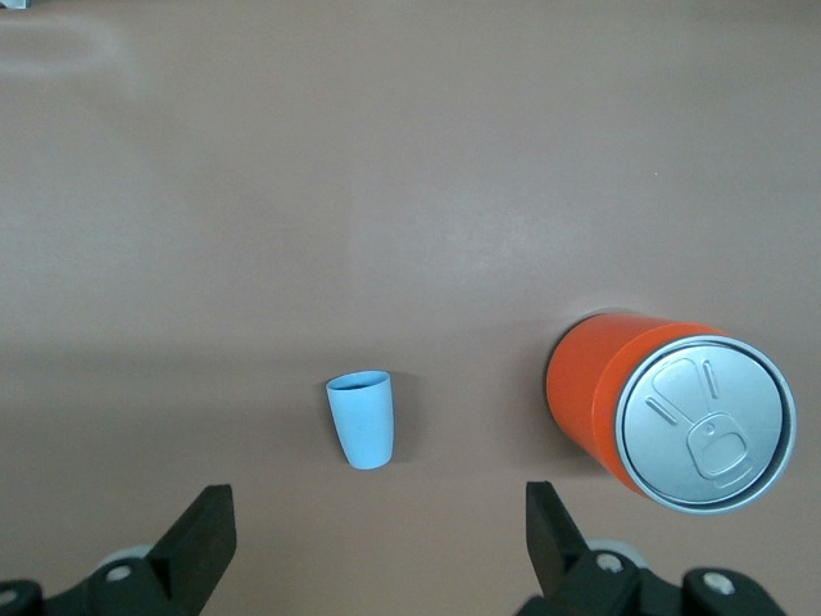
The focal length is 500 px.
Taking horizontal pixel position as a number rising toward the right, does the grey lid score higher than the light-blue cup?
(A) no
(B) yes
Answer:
(B)
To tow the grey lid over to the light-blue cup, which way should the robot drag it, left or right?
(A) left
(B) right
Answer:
(A)
